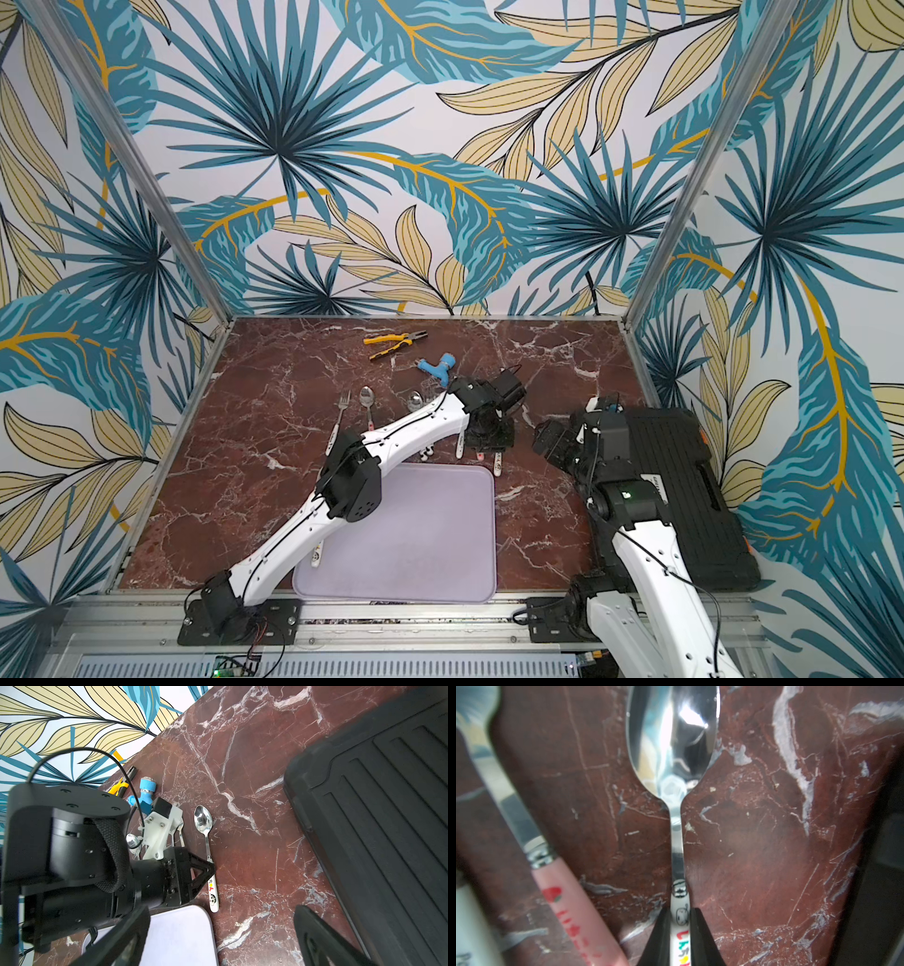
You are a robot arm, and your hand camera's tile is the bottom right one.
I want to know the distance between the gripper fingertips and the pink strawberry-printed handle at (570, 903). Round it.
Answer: 6 centimetres
